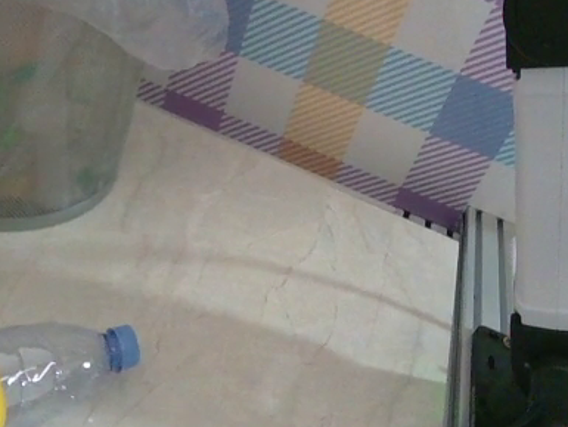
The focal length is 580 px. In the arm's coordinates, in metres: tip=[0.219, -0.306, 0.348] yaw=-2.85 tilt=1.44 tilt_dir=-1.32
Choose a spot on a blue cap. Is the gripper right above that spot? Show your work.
Blue cap: pixel (123, 344)
Going straight down, the gripper lands: below the picture
Gap right in the picture ≈ -0.044 m
Gap up in the picture ≈ 0.215 m
Picture right, in the arm's axes = (cos(yaw), sin(yaw)) = (cos(-2.85), sin(-2.85)) = (-0.958, -0.287)
Picture up, in the arm's axes = (-sin(yaw), cos(yaw)) = (0.287, -0.958)
Move = gap right × picture right + gap up × picture up = -0.044 × (-0.958, -0.287) + 0.215 × (0.287, -0.958) = (0.104, -0.193) m
Target = tip + move = (0.219, -0.306) + (0.104, -0.193) = (0.323, -0.499) m
Distance to move = √(0.104² + (-0.193)²) = 0.219 m
Lined up (within 0.02 m)? 0.219 ≥ 0.02, so no
